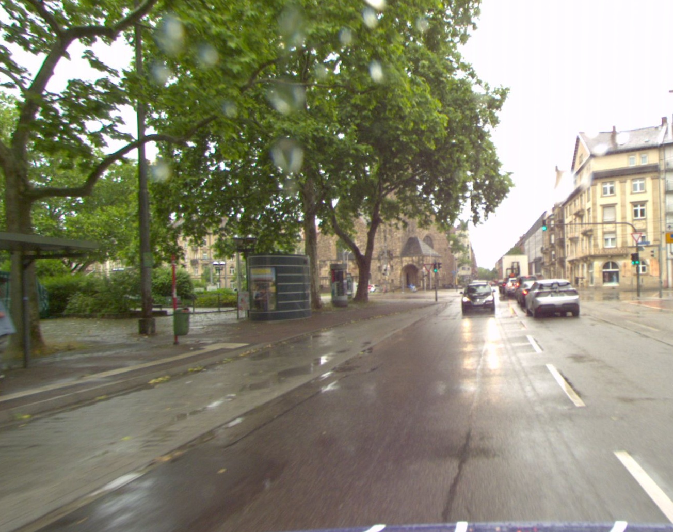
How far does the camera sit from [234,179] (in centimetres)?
3086

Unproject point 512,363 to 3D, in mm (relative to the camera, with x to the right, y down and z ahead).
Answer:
(3631, 1988, 9001)

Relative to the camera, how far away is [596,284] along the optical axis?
57.7 m

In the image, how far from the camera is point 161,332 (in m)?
19.1

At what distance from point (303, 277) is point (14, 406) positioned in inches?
513

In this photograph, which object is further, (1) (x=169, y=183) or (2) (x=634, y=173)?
(2) (x=634, y=173)

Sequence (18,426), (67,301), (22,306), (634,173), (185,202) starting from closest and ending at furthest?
(18,426) < (22,306) < (185,202) < (67,301) < (634,173)

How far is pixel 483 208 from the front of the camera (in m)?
34.7

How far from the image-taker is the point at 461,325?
1736 cm

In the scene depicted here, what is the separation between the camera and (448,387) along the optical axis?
7.44 metres

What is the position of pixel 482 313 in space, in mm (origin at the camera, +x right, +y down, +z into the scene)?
(7419, 2400, 22635)

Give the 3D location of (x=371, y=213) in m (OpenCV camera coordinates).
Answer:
(3.53, -4.57, 42.03)

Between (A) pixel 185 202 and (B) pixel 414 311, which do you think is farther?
(B) pixel 414 311

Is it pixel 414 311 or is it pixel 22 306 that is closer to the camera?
pixel 22 306

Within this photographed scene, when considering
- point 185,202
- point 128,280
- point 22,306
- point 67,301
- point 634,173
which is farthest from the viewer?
point 634,173

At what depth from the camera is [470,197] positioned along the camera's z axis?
114ft

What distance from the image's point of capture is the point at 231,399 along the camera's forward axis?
27.4 feet

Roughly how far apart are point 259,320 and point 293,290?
1.73 m

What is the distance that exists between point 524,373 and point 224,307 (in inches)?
1030

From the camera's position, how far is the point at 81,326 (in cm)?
2315

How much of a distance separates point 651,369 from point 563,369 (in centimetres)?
154

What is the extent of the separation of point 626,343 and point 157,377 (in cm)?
1022

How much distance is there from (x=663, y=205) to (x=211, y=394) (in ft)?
205
